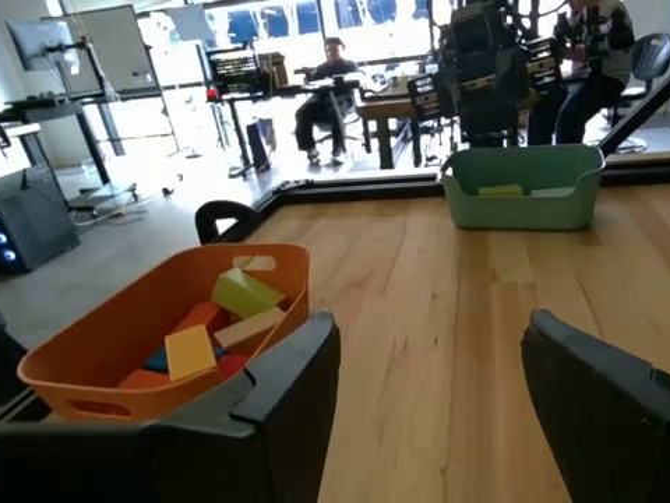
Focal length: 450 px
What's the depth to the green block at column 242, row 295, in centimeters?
39.6 cm.
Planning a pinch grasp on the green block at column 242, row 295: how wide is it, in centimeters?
3.4 cm.
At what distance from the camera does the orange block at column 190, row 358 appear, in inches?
11.9 in.
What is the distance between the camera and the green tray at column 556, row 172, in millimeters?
547 mm.
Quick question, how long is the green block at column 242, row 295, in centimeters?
5.1 cm.
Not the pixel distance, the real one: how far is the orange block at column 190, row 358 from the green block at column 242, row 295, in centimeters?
10.1 cm.
